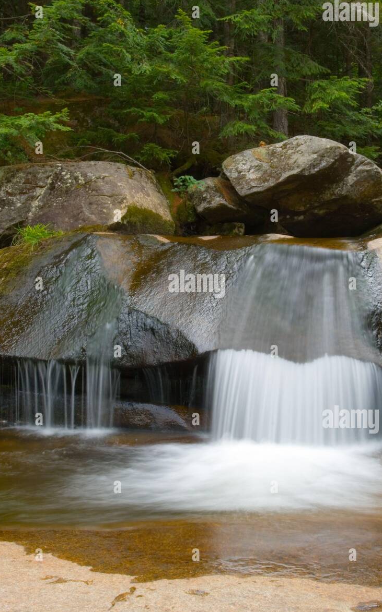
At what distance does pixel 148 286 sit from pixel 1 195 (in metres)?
4.39

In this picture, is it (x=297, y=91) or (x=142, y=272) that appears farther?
(x=297, y=91)

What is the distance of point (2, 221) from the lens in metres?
10.5

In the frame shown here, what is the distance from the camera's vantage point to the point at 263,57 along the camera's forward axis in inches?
517

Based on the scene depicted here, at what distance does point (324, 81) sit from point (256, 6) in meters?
2.54

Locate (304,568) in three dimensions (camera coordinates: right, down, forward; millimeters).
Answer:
(697, 1611, 3514)

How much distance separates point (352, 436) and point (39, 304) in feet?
15.2

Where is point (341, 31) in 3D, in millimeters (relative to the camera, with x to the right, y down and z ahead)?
(3907, -7135, 14961)

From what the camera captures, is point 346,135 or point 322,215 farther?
point 346,135

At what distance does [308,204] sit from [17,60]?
6.32 meters

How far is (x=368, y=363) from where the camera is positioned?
727 centimetres

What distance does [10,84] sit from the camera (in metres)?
12.7

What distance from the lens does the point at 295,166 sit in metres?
9.97

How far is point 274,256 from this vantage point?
8109 millimetres

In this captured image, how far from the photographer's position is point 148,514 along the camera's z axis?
4.81 meters

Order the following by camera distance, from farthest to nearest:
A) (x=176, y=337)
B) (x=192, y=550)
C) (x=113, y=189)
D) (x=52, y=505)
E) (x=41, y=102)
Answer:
(x=41, y=102) → (x=113, y=189) → (x=176, y=337) → (x=52, y=505) → (x=192, y=550)

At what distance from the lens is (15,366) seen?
26.0 feet

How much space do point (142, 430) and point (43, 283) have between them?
8.57 feet

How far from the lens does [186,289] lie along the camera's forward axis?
7955 mm

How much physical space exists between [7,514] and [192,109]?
37.4 feet

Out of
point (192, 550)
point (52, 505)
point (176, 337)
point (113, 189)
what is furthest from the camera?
point (113, 189)

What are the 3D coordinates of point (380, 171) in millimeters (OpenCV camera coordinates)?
(3304, -2346, 10049)

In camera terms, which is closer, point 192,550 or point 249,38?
point 192,550
